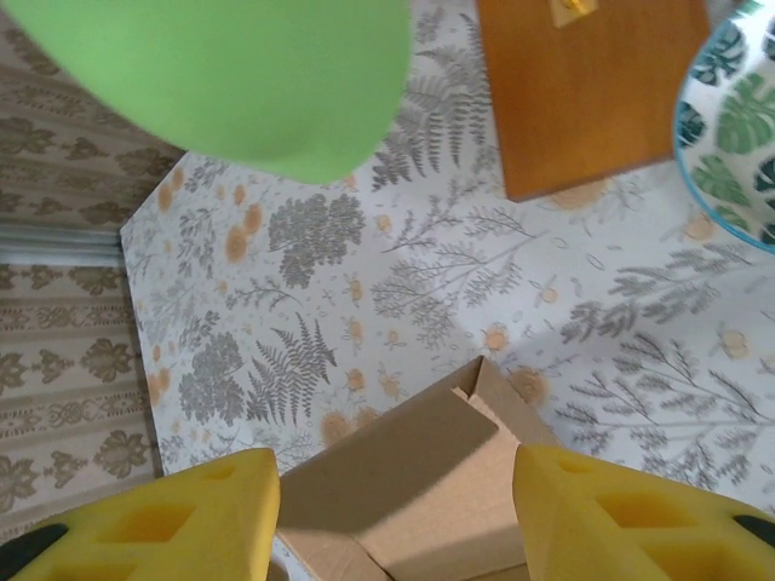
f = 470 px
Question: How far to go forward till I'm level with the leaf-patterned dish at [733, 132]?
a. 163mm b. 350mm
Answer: a.

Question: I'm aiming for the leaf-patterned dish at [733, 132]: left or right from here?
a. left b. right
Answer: b.

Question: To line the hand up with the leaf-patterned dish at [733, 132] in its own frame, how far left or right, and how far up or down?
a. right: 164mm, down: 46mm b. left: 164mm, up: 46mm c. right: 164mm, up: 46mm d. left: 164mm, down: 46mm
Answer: c.

